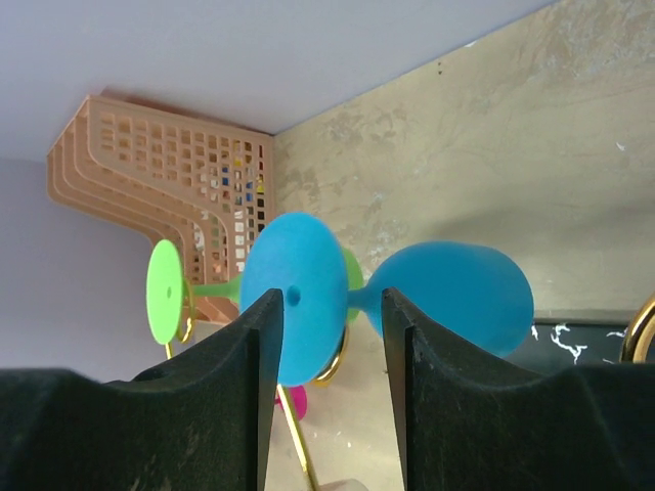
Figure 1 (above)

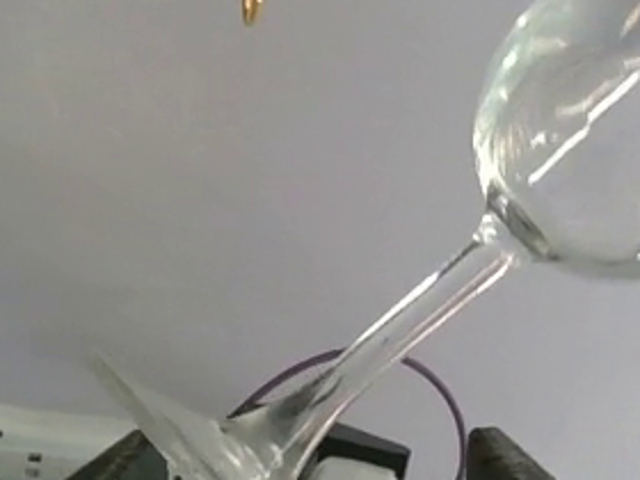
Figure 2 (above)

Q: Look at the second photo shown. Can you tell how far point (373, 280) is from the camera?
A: 0.845 metres.
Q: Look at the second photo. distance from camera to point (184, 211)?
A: Its depth is about 0.842 metres.
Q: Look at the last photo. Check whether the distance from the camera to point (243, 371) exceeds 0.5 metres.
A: yes
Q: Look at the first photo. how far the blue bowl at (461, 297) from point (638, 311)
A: Looks like 0.187 metres.
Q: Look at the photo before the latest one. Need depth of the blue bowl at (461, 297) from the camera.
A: Close to 0.220 metres.
